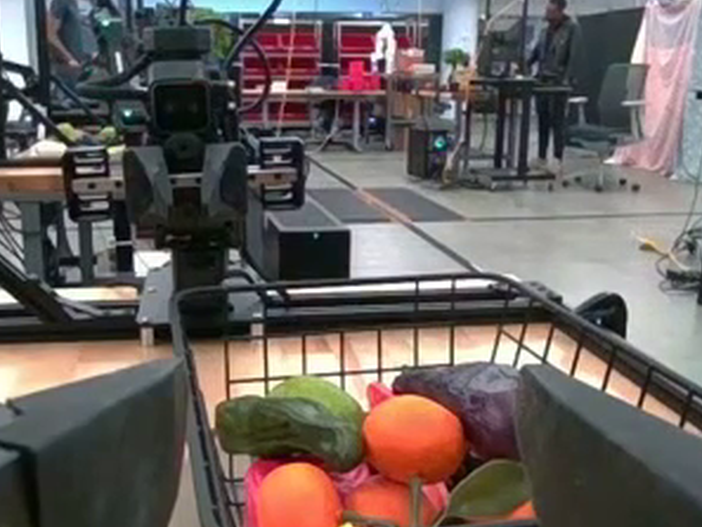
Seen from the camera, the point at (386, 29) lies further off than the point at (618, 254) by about 0.88 meters.
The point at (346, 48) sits 5.82 meters from the camera.
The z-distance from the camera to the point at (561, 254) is 4.80 meters.
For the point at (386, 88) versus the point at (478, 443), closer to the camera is the point at (478, 443).
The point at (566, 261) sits 4.71 meters from the camera.
